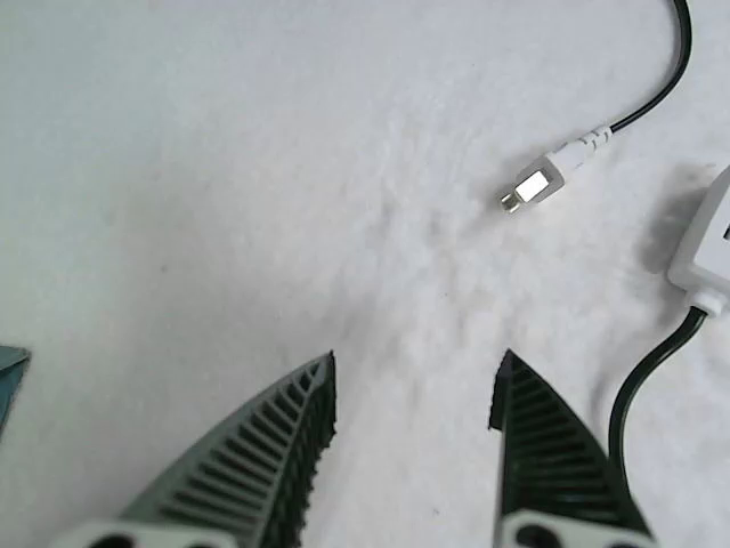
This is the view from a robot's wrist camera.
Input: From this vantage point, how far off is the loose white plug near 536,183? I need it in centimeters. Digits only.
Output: 16.9
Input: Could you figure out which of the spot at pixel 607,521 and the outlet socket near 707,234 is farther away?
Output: outlet socket near 707,234
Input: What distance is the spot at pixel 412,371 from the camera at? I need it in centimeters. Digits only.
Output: 16.9
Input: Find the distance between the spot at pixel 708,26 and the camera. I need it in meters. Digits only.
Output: 0.193
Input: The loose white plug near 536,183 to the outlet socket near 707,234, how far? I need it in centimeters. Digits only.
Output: 5.2
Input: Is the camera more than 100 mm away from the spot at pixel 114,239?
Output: Yes
